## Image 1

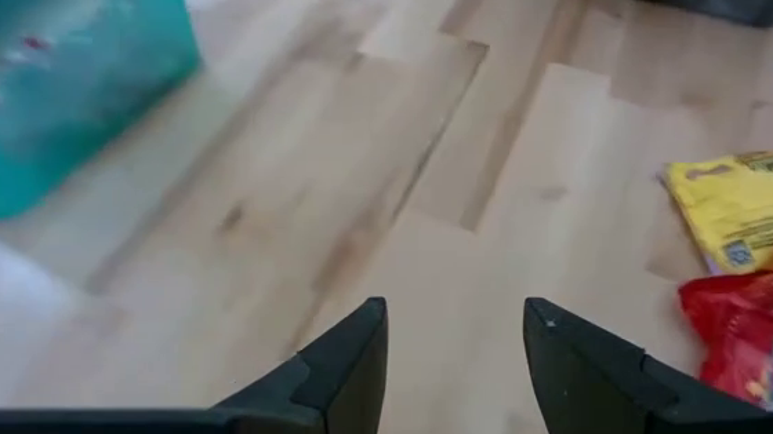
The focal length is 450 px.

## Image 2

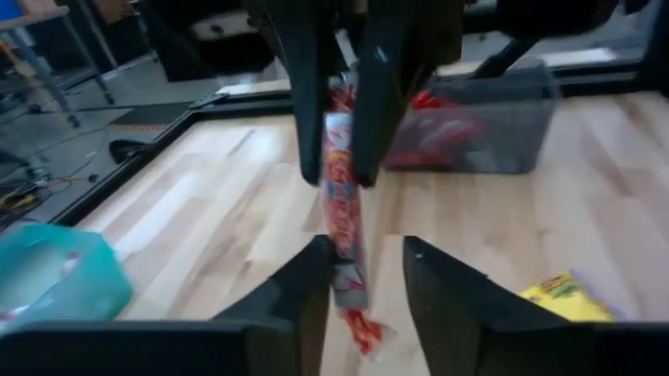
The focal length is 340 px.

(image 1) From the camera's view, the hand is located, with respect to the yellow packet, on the left.
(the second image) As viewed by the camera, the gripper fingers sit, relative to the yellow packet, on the left.
